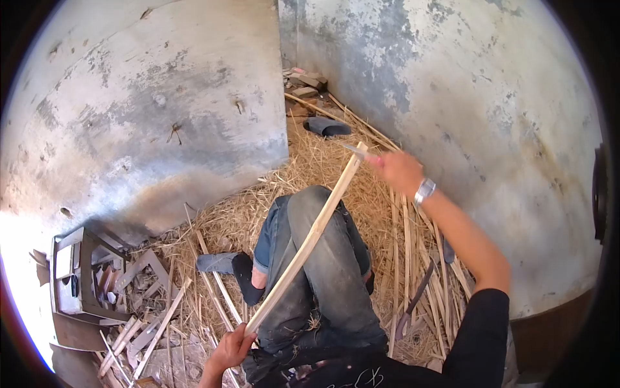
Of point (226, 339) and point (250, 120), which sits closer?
point (226, 339)

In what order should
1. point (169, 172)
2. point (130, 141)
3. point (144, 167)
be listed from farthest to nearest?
point (169, 172) > point (144, 167) > point (130, 141)

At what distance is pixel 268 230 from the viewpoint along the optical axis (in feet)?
1.891

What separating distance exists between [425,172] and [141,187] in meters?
1.480

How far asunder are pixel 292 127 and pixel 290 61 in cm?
133.5

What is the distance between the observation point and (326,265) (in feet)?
1.347

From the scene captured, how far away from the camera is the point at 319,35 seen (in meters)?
1.294

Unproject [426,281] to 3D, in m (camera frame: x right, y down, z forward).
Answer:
(0.581, 0.413, 0.747)

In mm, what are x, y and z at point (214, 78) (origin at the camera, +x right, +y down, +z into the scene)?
(-287, -374, 521)

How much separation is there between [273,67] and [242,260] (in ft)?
2.559

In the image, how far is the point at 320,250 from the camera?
1.362ft

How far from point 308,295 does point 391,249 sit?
538 millimetres

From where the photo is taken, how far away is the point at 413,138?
1011 mm

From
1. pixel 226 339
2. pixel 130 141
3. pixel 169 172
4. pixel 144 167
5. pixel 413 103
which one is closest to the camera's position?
pixel 226 339

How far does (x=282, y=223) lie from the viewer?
536 mm

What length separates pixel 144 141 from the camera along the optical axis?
0.533 meters

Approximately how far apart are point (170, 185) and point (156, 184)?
7.5cm

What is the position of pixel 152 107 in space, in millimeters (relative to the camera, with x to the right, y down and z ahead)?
(-490, -282, 462)

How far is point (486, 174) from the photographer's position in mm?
603

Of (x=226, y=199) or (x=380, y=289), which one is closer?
(x=380, y=289)

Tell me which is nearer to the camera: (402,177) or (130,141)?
(402,177)

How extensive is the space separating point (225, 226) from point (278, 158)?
432 millimetres

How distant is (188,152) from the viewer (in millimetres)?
701
